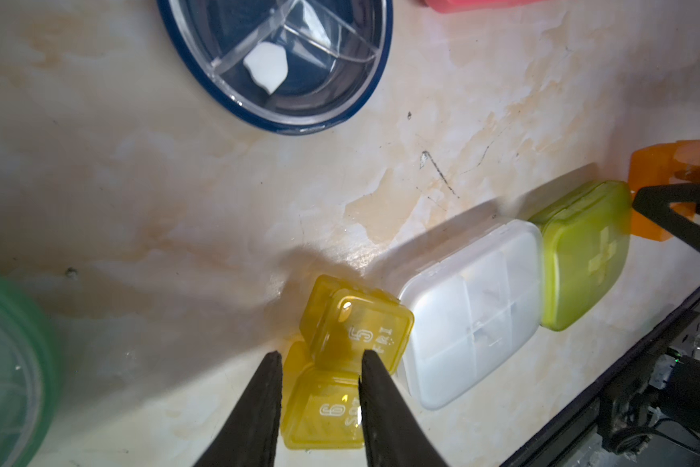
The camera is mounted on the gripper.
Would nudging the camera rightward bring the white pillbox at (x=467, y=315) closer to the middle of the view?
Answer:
yes
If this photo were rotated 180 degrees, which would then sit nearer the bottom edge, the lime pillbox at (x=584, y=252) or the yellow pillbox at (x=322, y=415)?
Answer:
the lime pillbox
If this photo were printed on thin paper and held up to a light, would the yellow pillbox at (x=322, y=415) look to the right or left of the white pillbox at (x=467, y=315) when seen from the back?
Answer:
right
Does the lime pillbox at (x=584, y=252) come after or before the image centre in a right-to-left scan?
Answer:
before
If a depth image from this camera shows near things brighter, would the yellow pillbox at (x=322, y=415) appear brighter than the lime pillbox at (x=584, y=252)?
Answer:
yes
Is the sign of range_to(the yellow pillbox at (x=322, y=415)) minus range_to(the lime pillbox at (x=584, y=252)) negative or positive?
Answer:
negative
